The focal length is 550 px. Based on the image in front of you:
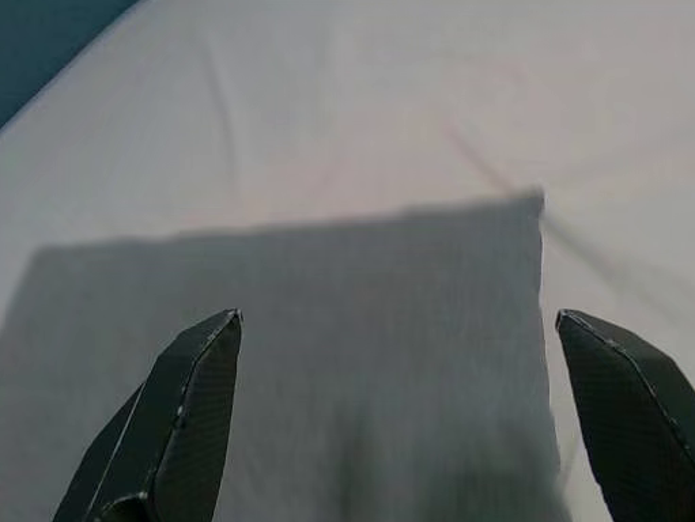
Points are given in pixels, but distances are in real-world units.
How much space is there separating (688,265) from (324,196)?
305 millimetres

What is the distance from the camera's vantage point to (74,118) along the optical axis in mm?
830

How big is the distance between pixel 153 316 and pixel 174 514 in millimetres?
287

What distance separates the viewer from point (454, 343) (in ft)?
0.942

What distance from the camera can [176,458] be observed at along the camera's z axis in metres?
0.075

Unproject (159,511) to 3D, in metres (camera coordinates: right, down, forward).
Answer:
(-0.023, 0.031, 0.070)

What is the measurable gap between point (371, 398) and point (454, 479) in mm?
54

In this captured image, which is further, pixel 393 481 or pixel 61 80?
pixel 61 80

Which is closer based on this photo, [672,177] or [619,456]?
[619,456]

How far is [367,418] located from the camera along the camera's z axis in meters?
0.267

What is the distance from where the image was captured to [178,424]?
76 millimetres

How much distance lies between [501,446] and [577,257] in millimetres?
189

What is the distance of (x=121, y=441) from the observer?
0.243ft

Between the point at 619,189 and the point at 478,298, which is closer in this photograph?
the point at 478,298

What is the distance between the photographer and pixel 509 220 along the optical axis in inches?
14.04

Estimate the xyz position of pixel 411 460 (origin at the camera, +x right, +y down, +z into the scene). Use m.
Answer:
(0.029, 0.090, 0.251)

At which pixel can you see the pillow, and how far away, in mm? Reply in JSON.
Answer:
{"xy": [325, 386], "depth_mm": 281}

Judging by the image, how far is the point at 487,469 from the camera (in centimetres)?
24.5
